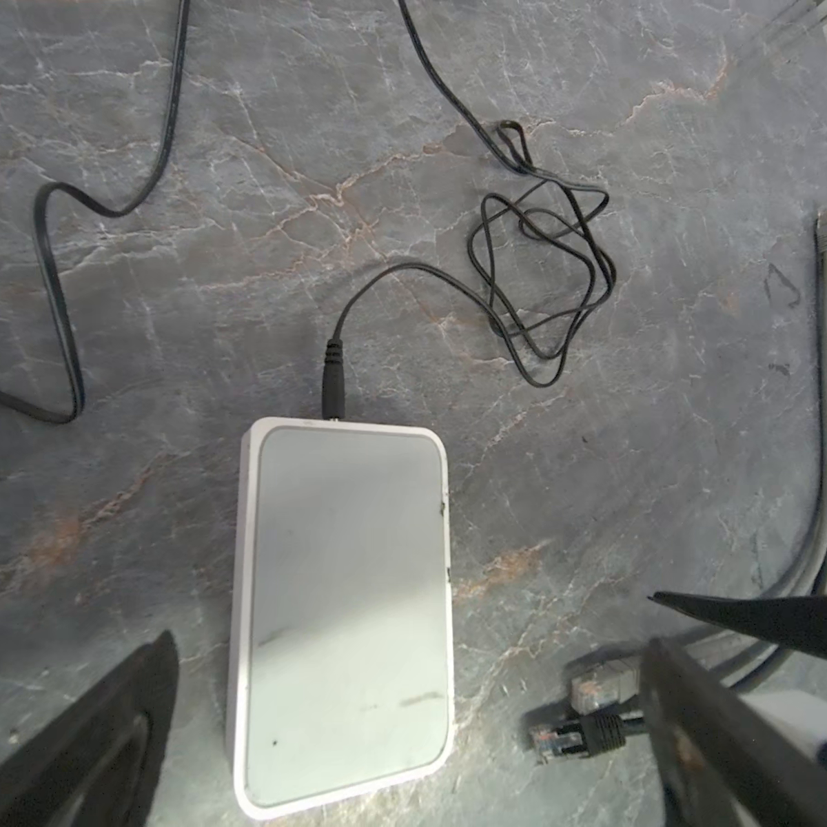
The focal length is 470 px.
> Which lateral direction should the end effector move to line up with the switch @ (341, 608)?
Left
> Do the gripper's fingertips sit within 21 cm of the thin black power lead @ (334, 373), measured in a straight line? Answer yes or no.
Yes
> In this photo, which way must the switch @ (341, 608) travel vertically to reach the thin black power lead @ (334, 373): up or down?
Up
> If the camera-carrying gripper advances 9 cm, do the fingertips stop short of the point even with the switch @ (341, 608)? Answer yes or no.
No
